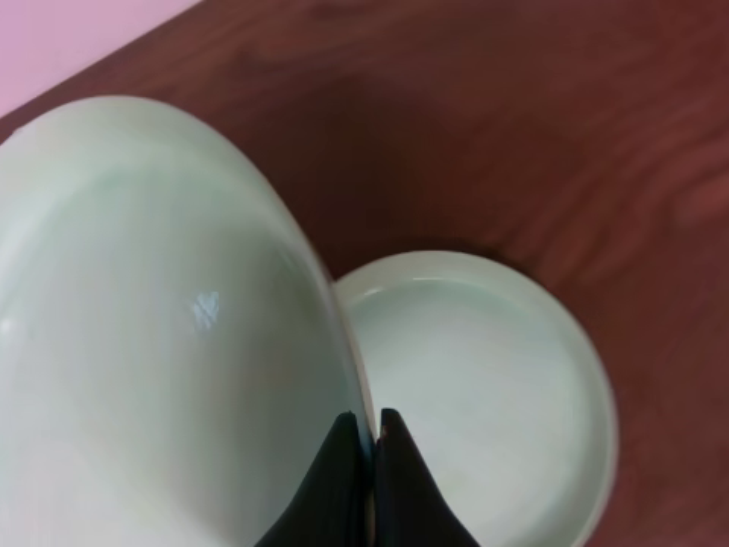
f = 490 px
**Depth comparison between pixel (643, 58) and pixel (626, 502): which is farther? Return JSON.**
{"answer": "pixel (643, 58)"}

**What is the direct line distance between pixel (289, 184) and pixel (237, 245)? (Unit: millimetres) Return JSON.**
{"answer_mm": 232}

**Which one is more in the foreground, pixel (289, 184) or pixel (523, 339)? Return JSON.**
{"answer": "pixel (523, 339)"}

**Camera-to-pixel (237, 245) range? (Unit: millimetres) Return JSON.**
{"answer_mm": 118}

